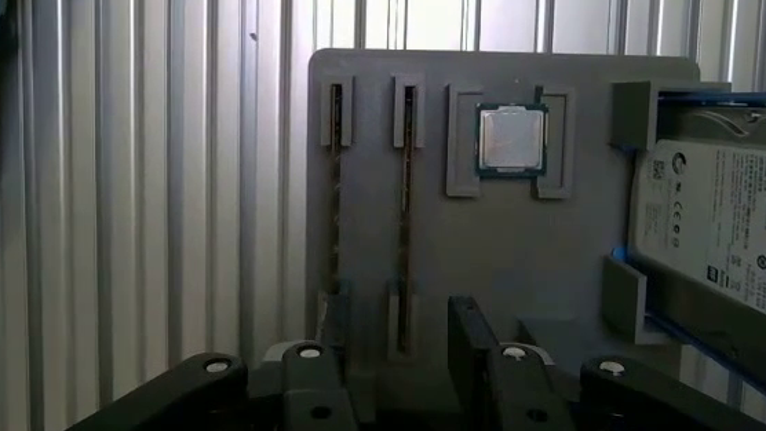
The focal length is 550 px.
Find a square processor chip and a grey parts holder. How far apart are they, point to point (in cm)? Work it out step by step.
Square processor chip: pixel (511, 145), depth ~ 27.5 cm
Grey parts holder: pixel (517, 244), depth ~ 28.9 cm
Gap in the image plane ~ 5.3 cm
Depth gap = 28.9 - 27.5 = 1.4 cm
Distance = sqrt(gap in the image plane**2 + depth gap**2) = sqrt(5.3**2 + 1.4**2) = 5.5 cm
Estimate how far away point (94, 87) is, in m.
0.290
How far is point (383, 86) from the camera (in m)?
0.283
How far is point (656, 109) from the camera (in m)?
0.248
